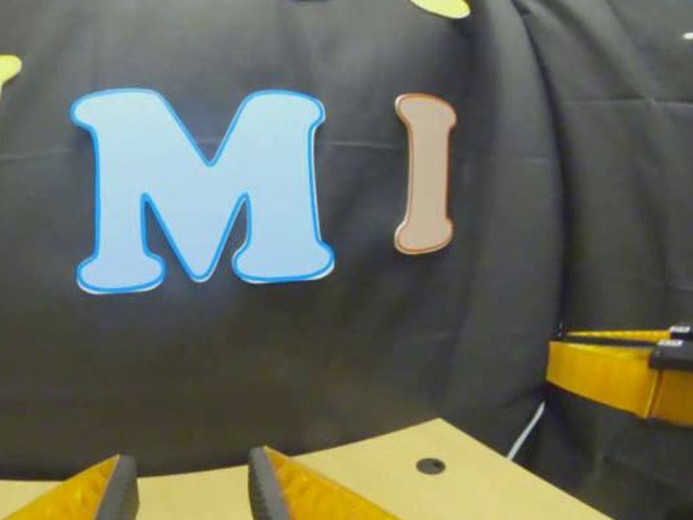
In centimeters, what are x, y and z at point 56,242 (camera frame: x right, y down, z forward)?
(-37.6, -3.1, 45.5)

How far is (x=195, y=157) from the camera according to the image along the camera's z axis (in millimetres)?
543

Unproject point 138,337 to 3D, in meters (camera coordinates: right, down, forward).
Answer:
(-0.286, 0.124, 0.522)

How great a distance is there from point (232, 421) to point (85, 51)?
0.696 metres

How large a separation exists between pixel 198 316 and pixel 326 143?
0.366m

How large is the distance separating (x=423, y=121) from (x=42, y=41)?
654 millimetres

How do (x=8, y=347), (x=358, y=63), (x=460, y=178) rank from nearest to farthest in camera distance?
(x=8, y=347) → (x=358, y=63) → (x=460, y=178)

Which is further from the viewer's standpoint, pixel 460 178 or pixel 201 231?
pixel 460 178

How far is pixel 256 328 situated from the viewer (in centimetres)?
61.4

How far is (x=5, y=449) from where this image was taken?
0.421 metres

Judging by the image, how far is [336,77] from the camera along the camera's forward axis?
2.169 feet

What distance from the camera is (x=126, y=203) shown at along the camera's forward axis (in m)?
0.497

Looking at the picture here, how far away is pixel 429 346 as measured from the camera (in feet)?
2.601

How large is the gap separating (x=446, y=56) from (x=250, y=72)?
445 millimetres

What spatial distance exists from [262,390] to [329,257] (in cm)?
26.1

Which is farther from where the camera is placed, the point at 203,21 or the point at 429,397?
the point at 429,397

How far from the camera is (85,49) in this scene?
0.456 m

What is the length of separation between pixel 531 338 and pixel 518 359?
0.068 metres

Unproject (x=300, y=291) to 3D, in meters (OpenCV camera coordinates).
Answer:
(-0.071, 0.055, 0.647)

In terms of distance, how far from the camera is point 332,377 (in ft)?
2.261

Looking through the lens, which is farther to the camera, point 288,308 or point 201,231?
point 288,308

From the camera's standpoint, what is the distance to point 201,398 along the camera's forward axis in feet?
1.899

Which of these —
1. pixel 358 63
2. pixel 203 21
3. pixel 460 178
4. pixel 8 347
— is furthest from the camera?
pixel 460 178
